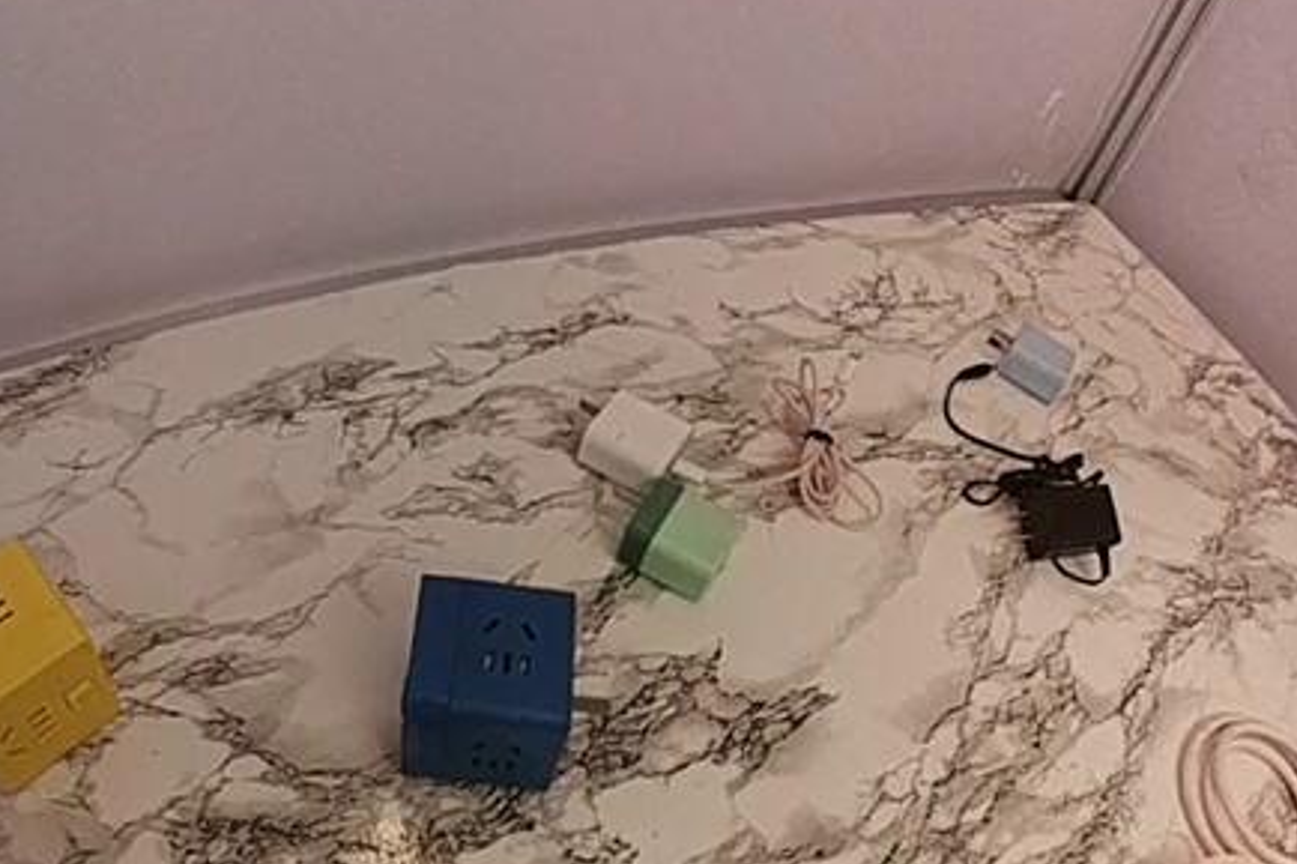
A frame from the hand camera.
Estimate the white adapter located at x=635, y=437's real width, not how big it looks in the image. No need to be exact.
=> approx. 0.05m
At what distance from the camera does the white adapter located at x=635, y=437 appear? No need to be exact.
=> approx. 0.48m
